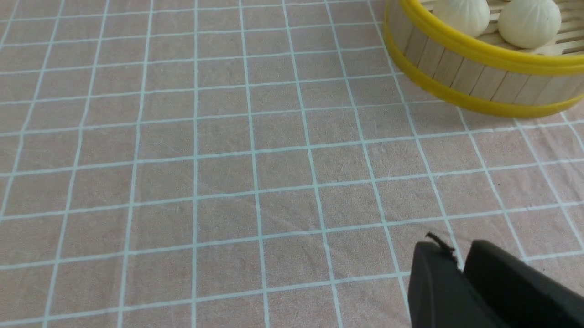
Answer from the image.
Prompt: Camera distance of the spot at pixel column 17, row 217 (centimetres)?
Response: Approximately 31.6 cm.

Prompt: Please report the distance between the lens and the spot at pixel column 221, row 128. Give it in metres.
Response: Approximately 0.365 m.

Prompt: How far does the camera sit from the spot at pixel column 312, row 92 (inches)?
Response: Approximately 15.4 in.

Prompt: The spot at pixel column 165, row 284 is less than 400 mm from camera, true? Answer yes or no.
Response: Yes.

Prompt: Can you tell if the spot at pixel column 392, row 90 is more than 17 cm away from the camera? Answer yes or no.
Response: Yes.

